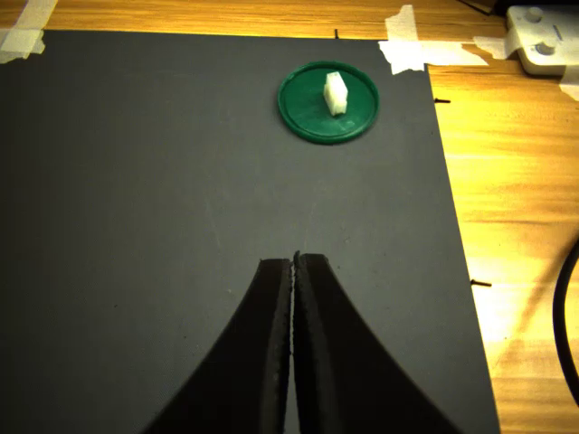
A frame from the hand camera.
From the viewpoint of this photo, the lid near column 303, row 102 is 40.0 cm away.
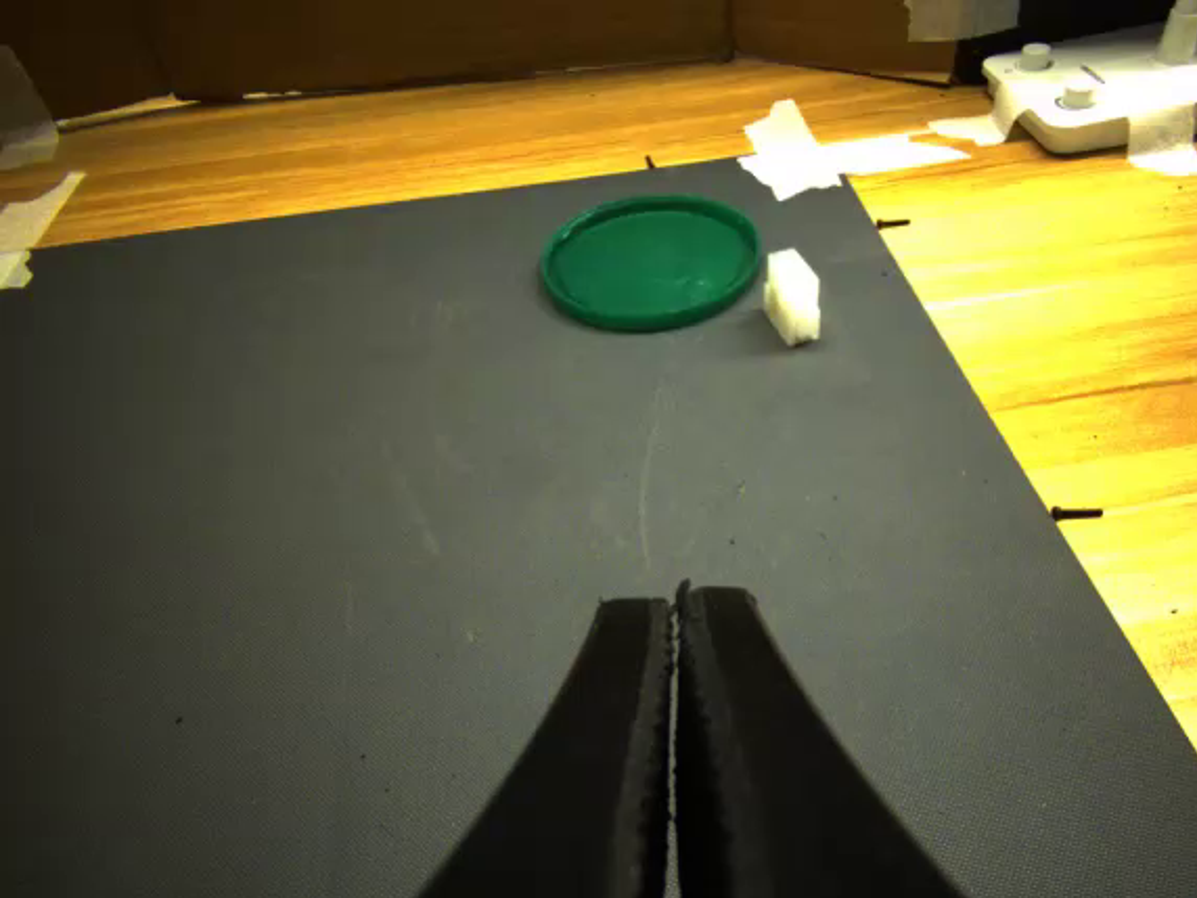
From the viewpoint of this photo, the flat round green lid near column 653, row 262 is 42.8 cm away.
